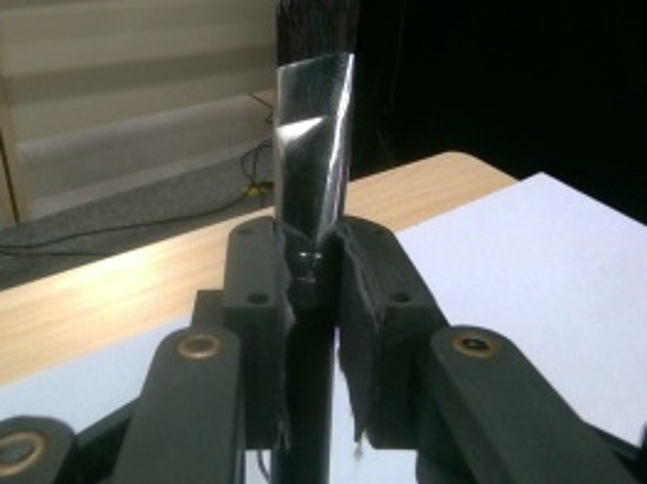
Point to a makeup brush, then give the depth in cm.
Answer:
(313,143), 8.5 cm

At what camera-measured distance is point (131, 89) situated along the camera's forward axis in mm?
1408

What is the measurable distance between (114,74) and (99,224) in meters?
0.433

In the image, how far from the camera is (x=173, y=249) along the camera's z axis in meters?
0.419

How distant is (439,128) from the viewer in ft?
4.532

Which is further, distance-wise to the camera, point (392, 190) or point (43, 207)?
point (43, 207)

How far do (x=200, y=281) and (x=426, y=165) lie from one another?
31.7 cm

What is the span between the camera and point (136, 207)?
1.589 metres

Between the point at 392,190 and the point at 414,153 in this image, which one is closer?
the point at 392,190

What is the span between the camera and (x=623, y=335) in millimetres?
403

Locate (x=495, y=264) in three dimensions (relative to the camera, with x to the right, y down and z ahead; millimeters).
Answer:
(135, 17, 445)

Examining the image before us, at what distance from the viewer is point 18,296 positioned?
35.1cm

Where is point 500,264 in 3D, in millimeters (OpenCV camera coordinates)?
(139, 17, 446)

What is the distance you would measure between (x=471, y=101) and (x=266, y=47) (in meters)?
0.702

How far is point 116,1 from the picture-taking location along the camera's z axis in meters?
1.245

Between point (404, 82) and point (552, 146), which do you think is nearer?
point (552, 146)

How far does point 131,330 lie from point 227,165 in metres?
1.580

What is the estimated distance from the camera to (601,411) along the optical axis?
34.3 cm
